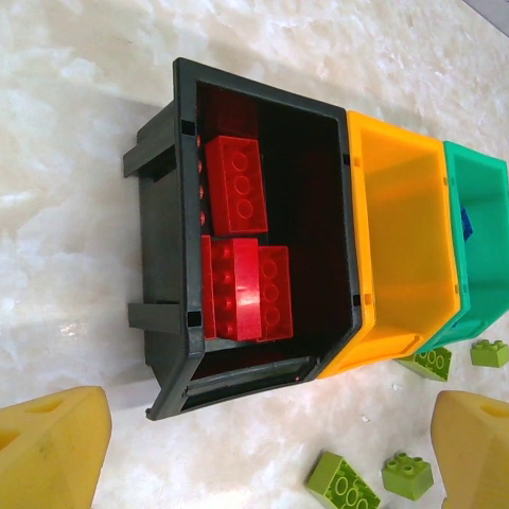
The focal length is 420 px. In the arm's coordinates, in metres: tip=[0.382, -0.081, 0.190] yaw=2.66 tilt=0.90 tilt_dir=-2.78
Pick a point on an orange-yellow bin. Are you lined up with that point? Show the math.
Orange-yellow bin: at (400, 185)
Going straight down, the gripper lands at: (66, 360)
Error right in the image: about 0.246 m
Error up in the image: about 0.142 m
Image right, in the arm's axes = (cos(yaw), sin(yaw)) = (cos(2.66), sin(2.66)) = (-0.886, 0.463)
Image up, in the arm's axes = (-sin(yaw), cos(yaw)) = (-0.463, -0.886)
Move = error right * image right + error up * image up = 0.246 * (-0.886, 0.463) + 0.142 * (-0.463, -0.886) = (-0.284, -0.012) m
Goal = tip + move = (0.382, -0.081) + (-0.284, -0.012) = (0.098, -0.093) m
Length of the move = sqrt((-0.284)^2 + (-0.012)^2) = 0.284 m
Lined up (within 0.02 m)? 0.284 >= 0.02, so no
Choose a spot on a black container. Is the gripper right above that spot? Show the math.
Black container: at (301, 132)
Going straight down, the gripper lands at: (66, 360)
Error right in the image: about 0.113 m
Error up in the image: about 0.144 m
Image right, in the arm's axes = (cos(yaw), sin(yaw)) = (cos(2.66), sin(2.66)) = (-0.886, 0.463)
Image up, in the arm's axes = (-sin(yaw), cos(yaw)) = (-0.463, -0.886)
Move = error right * image right + error up * image up = 0.113 * (-0.886, 0.463) + 0.144 * (-0.463, -0.886) = (-0.167, -0.075) m
Goal = tip + move = (0.382, -0.081) + (-0.167, -0.075) = (0.215, -0.156) m
Length of the move = sqrt((-0.167)^2 + (-0.075)^2) = 0.183 m
Lined up (within 0.02 m)? 0.183 >= 0.02, so no
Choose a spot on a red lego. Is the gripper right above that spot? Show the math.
Red lego: at (233, 158)
Going straight down, the gripper lands at: (66, 360)
Error right in the image: about 0.085 m
Error up in the image: about 0.129 m
Image right, in the arm's axes = (cos(yaw), sin(yaw)) = (cos(2.66), sin(2.66)) = (-0.886, 0.463)
Image up, in the arm's axes = (-sin(yaw), cos(yaw)) = (-0.463, -0.886)
Move = error right * image right + error up * image up = 0.085 * (-0.886, 0.463) + 0.129 * (-0.463, -0.886) = (-0.135, -0.075) m
Goal = tip + move = (0.382, -0.081) + (-0.135, -0.075) = (0.247, -0.156) m
Length of the move = sqrt((-0.135)^2 + (-0.075)^2) = 0.154 m
Lined up (within 0.02 m)? 0.154 >= 0.02, so no
